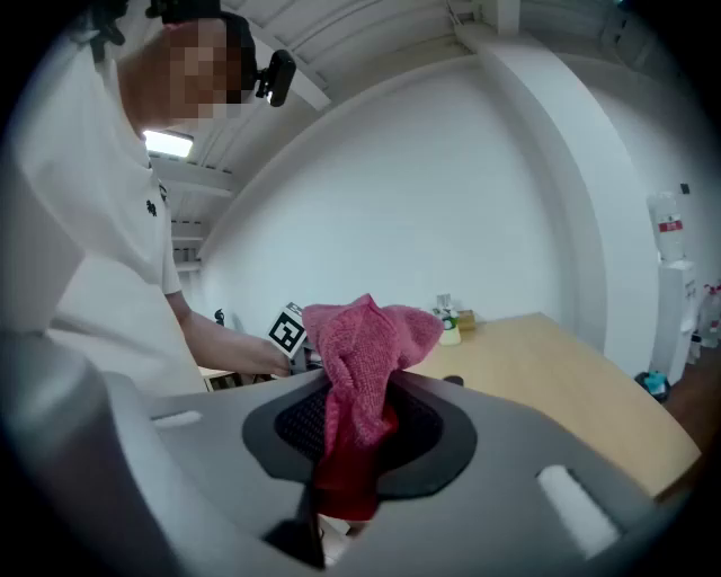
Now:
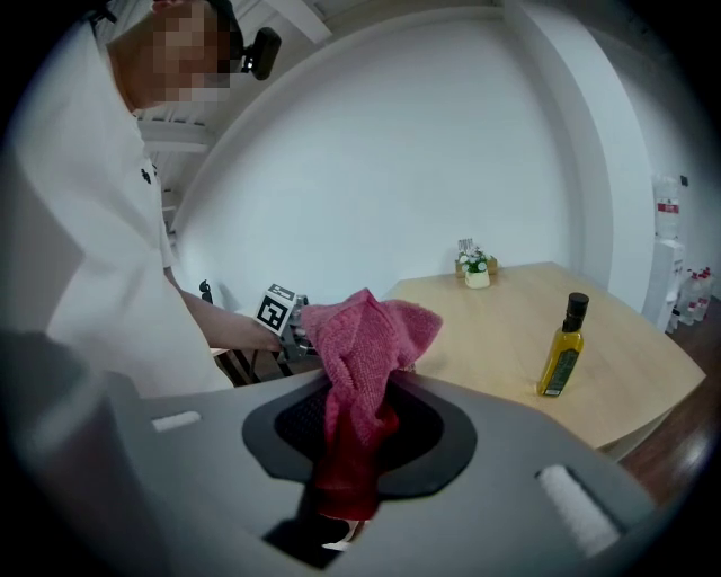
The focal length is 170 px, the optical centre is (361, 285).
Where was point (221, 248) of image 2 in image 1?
[238, 284]
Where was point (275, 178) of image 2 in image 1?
[286, 231]
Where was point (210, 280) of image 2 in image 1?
[225, 309]
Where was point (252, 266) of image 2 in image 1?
[262, 304]
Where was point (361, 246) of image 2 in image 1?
[351, 297]
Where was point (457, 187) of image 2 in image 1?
[436, 244]
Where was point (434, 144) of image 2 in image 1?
[414, 205]
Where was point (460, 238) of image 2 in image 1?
[438, 294]
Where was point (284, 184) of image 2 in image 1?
[293, 237]
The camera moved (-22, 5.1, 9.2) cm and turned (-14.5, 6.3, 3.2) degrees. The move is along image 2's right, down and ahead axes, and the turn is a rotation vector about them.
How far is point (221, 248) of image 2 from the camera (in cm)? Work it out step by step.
Match in image 1: (238, 284)
Lens distortion: too large to triangulate
Depth ≈ 188.4 cm
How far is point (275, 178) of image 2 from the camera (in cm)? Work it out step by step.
Match in image 1: (286, 231)
Lens distortion: too large to triangulate
Depth ≈ 123.1 cm
